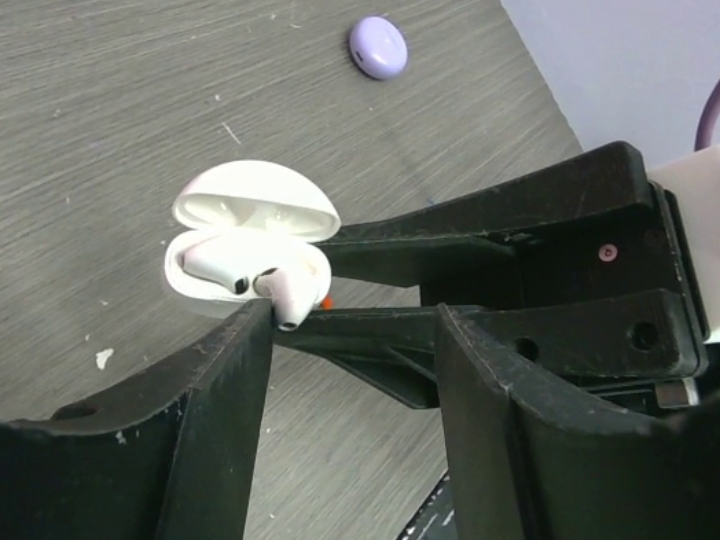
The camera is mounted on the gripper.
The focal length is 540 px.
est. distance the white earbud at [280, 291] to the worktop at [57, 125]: 8 inches.
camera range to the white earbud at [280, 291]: 6 inches.
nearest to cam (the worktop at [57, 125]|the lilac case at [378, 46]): The worktop.
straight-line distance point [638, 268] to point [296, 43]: 12 inches.
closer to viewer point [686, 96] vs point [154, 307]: Point [154, 307].
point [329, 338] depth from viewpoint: 7 inches.
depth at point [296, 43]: 15 inches.
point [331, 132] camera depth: 15 inches.
